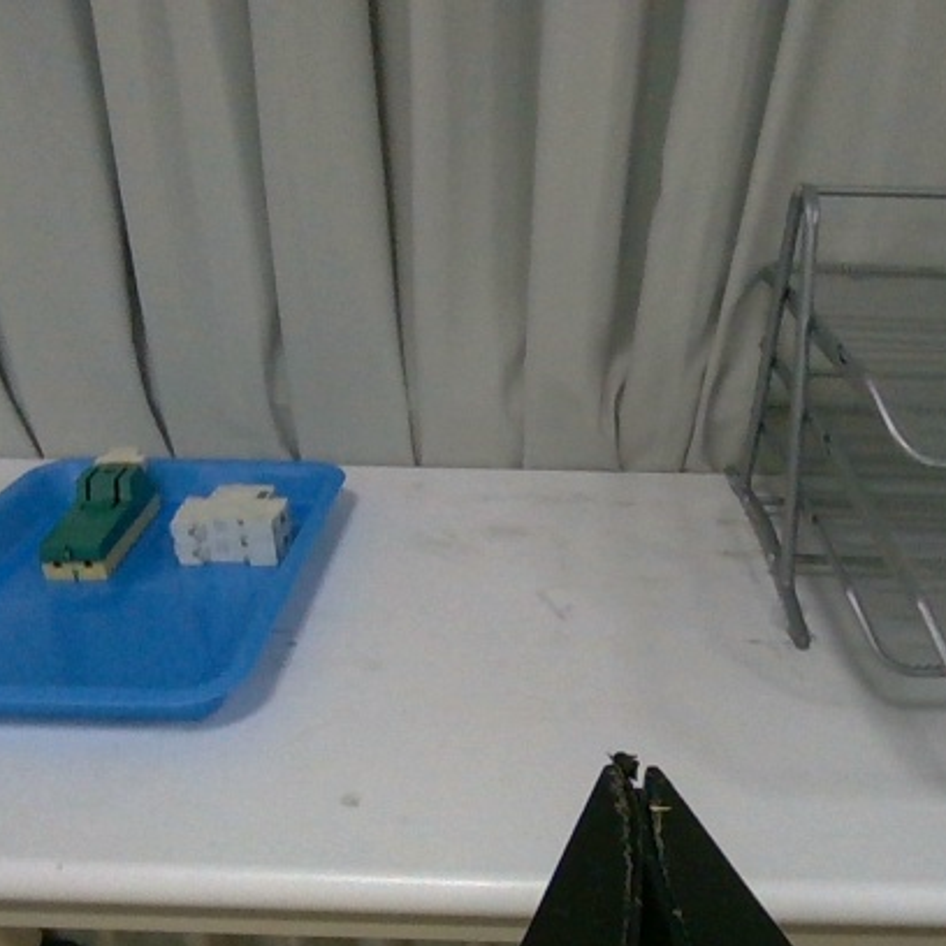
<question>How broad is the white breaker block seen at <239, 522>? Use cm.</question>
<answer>8.2</answer>
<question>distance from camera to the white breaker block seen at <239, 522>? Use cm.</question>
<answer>65.8</answer>
